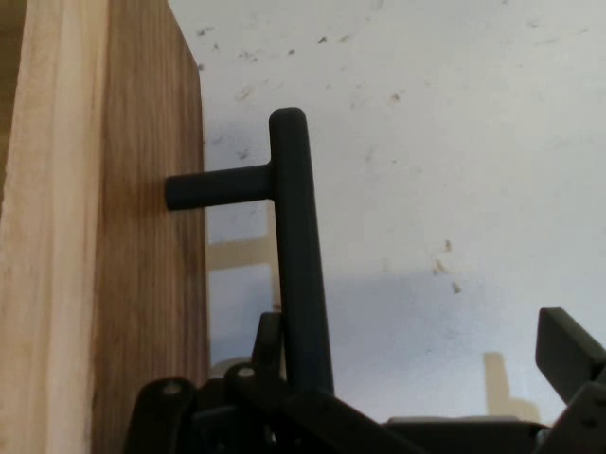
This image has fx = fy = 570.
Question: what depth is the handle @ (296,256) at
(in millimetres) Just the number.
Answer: 191

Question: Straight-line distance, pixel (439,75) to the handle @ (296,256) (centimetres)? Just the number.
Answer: 15.4

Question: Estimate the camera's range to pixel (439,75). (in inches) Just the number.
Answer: 11.6

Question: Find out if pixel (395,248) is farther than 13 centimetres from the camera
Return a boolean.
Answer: true

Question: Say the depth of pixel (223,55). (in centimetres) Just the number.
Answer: 32.0

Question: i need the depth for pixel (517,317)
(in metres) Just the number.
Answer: 0.246

